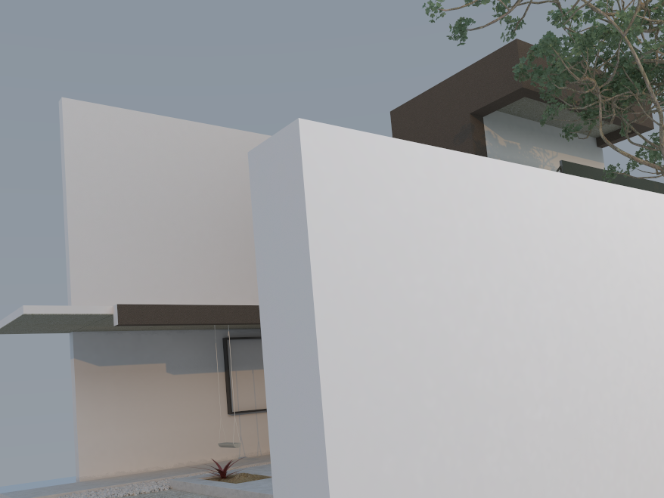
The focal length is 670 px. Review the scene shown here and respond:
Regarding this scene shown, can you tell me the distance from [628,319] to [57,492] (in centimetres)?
715

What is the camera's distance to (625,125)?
9532 millimetres

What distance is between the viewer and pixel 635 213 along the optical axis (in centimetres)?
496

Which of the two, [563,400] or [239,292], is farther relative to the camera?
[239,292]

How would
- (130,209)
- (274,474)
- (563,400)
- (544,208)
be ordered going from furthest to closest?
(130,209)
(544,208)
(563,400)
(274,474)

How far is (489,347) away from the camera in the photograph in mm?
3712

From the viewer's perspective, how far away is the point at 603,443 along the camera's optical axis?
13.7ft

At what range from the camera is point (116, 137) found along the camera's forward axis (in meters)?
10.9

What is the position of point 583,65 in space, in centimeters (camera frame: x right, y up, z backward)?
(290, 211, -805)

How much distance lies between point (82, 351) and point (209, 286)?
2368 mm

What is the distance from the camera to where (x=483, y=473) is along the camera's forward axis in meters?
3.48

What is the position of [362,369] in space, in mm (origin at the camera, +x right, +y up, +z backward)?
(146, -571, -3140)

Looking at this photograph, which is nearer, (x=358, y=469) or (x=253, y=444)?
(x=358, y=469)

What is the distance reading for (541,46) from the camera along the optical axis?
8.10 m

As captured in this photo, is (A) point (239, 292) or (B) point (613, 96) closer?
(B) point (613, 96)

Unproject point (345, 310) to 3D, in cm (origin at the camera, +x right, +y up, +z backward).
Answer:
(6, -29, -315)

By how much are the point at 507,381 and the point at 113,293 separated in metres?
7.82

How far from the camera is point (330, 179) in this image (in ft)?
10.7

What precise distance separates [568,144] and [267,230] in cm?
997

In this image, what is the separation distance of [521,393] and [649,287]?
171 cm

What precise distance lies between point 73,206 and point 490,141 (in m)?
6.52

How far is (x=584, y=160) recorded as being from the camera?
12355mm

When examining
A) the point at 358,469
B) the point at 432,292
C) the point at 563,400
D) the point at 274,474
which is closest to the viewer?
the point at 358,469
